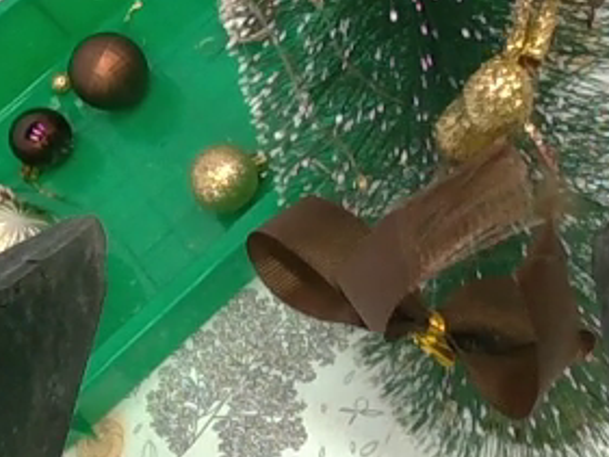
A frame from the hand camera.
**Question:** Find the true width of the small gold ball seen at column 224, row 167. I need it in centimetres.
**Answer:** Close to 3.6 cm.

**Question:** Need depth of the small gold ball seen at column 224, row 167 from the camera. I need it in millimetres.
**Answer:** I'd estimate 454 mm.

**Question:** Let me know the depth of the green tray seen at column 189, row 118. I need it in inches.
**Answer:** Its depth is about 20.4 in.

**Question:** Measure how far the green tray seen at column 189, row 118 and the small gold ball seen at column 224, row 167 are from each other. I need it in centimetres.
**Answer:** About 7.6 cm.

